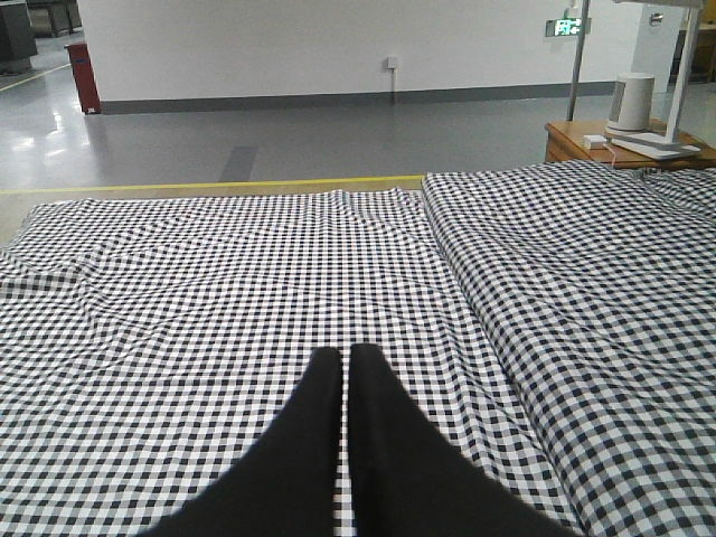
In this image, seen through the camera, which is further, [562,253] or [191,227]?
[191,227]

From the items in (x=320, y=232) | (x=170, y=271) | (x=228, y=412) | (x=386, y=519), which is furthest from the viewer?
(x=320, y=232)

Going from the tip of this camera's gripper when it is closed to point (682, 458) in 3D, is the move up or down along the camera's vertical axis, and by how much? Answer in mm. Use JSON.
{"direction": "down", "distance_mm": 182}

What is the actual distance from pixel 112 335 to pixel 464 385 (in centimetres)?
57.7

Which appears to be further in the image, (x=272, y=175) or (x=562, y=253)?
(x=272, y=175)

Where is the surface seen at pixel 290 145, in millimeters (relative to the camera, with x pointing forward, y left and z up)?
(3695, 367, 665)

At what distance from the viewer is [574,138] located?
185.5 centimetres

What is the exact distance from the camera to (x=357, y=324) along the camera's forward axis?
3.061ft

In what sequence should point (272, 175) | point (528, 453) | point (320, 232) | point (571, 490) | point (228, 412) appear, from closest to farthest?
point (571, 490) → point (528, 453) → point (228, 412) → point (320, 232) → point (272, 175)

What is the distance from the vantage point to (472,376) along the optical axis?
0.800 metres

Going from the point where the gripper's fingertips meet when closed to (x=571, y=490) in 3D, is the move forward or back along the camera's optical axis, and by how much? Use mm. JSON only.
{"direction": "forward", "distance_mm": 479}

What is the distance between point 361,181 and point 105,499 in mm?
2525

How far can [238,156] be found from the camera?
3.552m

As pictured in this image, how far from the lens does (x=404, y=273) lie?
3.546 ft

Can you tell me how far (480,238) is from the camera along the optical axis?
107.6 centimetres

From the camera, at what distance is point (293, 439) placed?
0.081 meters

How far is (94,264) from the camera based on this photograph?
45.23 inches

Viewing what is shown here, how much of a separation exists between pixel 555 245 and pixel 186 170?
267.9 centimetres

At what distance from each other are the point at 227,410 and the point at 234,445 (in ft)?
0.220

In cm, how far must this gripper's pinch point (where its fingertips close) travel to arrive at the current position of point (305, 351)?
76.6

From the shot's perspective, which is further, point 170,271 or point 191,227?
point 191,227

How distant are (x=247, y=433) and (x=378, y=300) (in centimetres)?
36.8

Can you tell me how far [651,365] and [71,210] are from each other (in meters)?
1.335

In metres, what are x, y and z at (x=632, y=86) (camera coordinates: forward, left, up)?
(1.795, -0.923, 0.512)

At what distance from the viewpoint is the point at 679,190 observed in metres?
1.289

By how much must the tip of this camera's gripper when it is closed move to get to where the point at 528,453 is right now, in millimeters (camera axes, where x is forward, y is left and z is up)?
(549, -219, -220)

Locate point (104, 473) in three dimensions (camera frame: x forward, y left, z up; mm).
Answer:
(668, 288, -273)
